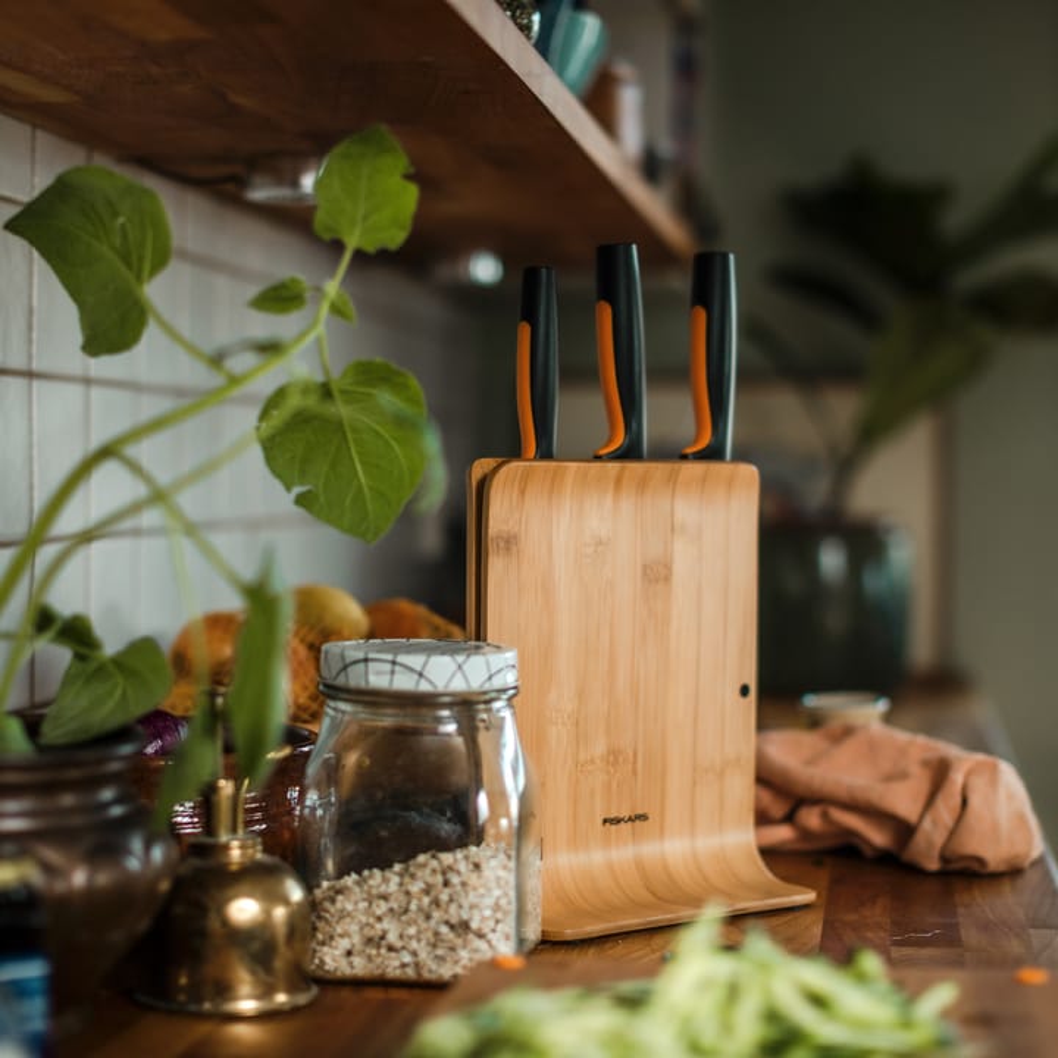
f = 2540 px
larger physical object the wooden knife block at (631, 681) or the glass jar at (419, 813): the wooden knife block
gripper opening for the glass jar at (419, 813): 0.11 m
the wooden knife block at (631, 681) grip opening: 0.12 m
